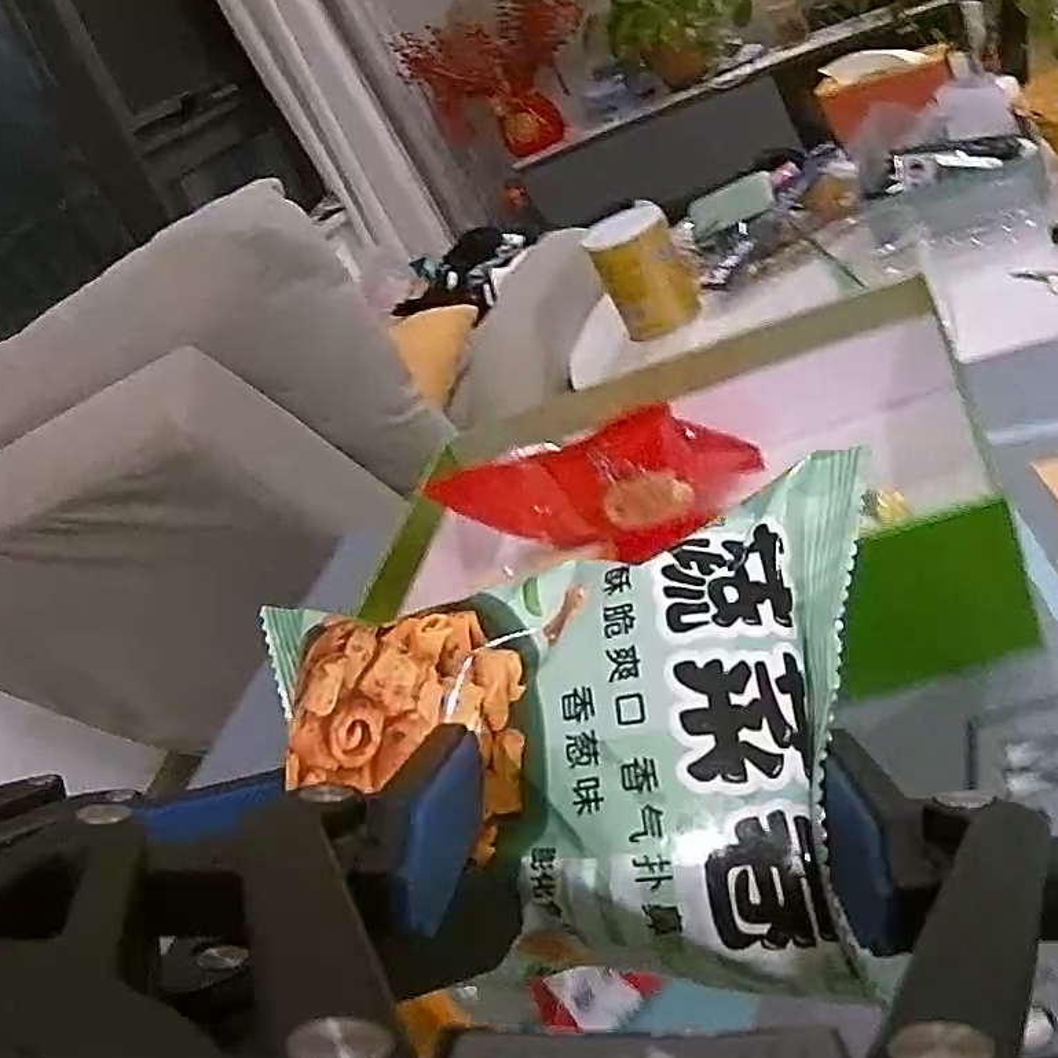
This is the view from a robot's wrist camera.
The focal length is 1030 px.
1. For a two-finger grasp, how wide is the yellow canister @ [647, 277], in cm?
My estimate is 8.4 cm.
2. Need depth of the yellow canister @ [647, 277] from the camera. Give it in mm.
That's 989 mm.
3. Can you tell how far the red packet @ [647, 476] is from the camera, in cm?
The red packet @ [647, 476] sits about 45.3 cm away.
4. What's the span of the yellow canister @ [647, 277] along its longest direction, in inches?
around 5.3 in
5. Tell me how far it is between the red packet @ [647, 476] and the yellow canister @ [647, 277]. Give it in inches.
Just about 22.7 in.
